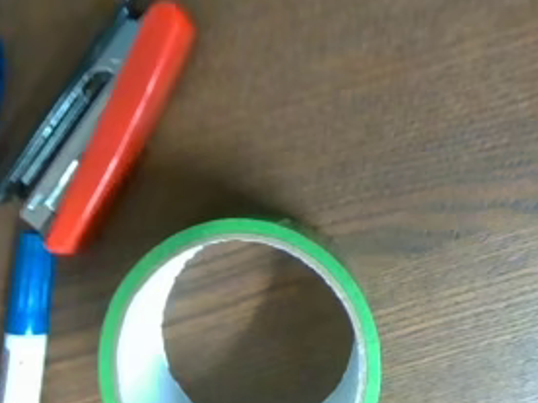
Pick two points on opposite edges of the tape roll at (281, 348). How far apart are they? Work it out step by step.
Physical size ~ 8.7 cm
Edge pixels: (102, 348), (379, 348)
Size in the image = 379 - 102 = 277 px
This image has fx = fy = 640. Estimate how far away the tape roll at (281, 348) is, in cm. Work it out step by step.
Depth = focal length * physical size / size in the image = 640 * 8.7 / 277 = 20.1 cm
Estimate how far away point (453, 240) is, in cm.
24.4
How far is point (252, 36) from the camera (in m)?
0.256
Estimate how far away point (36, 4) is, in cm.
26.2
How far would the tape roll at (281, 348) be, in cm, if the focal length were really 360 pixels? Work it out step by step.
Depth = focal length * physical size / size in the image = 360 * 8.7 / 277 = 11.3 cm
